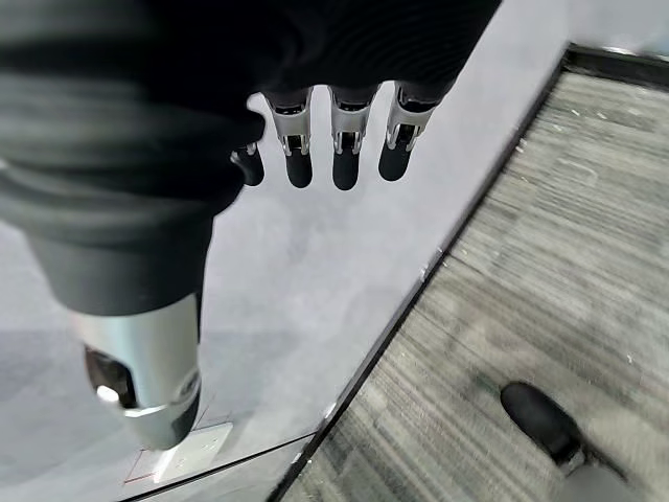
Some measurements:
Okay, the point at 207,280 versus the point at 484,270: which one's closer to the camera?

point at 207,280

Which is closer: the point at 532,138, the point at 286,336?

point at 286,336

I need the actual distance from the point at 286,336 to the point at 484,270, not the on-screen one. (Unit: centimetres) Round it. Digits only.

43

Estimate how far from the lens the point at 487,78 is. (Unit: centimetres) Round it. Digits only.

45

